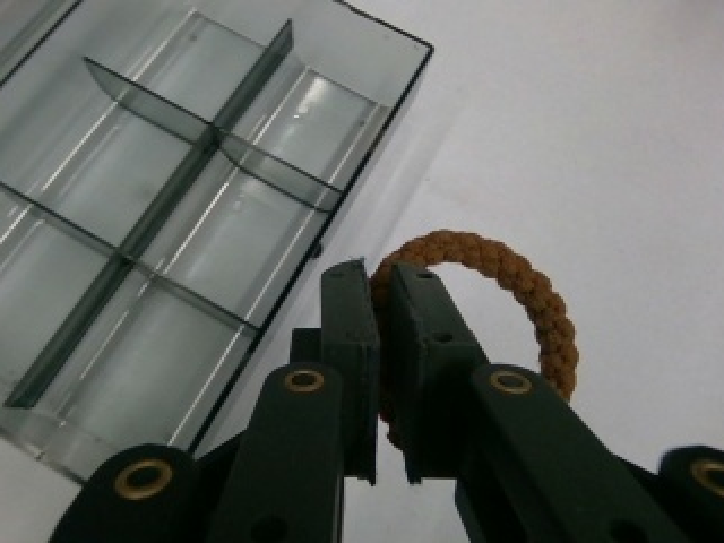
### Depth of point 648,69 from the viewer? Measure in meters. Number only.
0.253

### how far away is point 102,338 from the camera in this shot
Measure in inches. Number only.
7.1

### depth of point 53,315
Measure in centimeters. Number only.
17.9

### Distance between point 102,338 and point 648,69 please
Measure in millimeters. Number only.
282

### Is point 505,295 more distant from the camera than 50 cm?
No

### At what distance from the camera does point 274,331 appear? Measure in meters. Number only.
0.181

